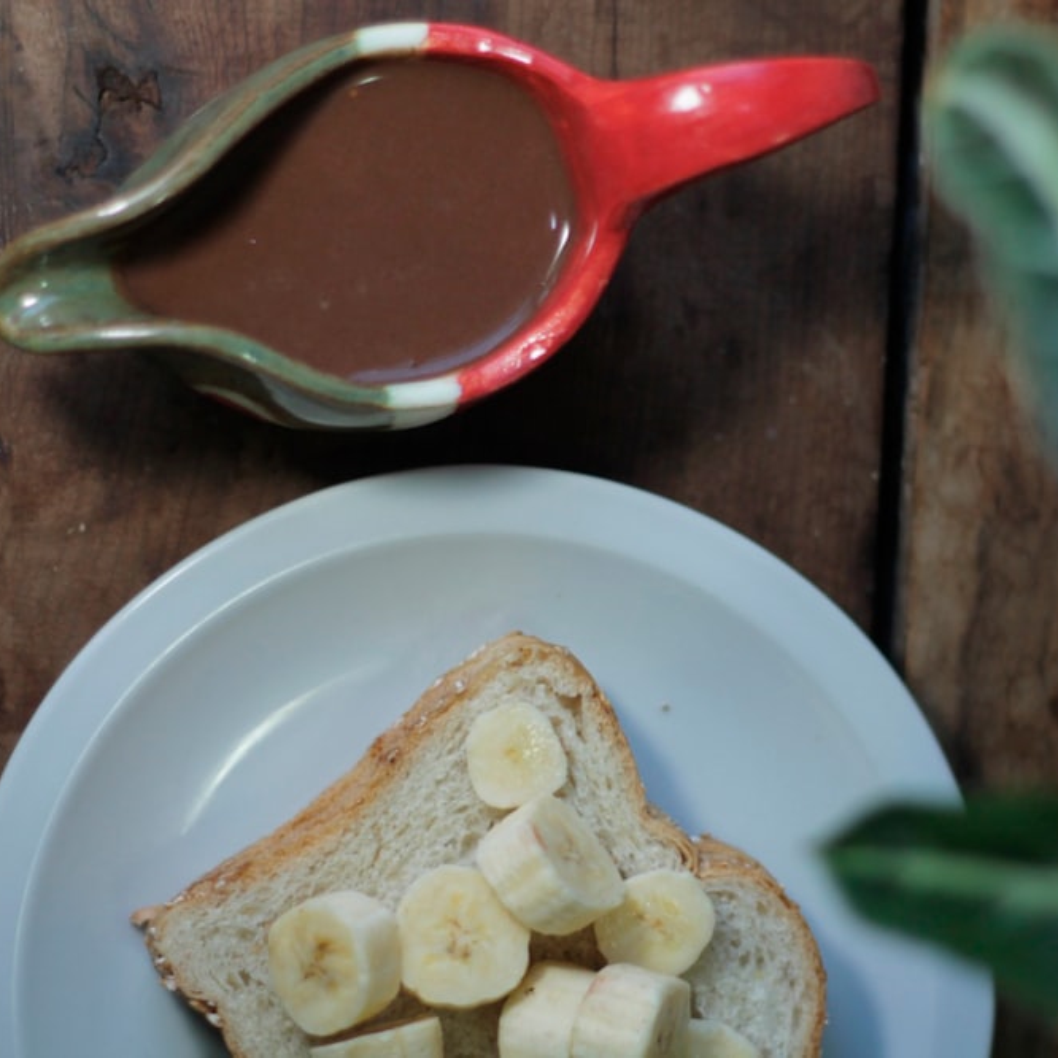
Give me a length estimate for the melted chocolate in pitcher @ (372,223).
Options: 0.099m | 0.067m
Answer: 0.099m
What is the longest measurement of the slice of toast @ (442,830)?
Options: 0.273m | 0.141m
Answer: 0.141m
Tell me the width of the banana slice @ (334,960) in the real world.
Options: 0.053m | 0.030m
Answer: 0.030m
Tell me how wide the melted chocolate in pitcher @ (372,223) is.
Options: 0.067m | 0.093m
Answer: 0.067m
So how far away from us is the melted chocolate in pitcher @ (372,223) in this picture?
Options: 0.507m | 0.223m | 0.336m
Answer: 0.507m
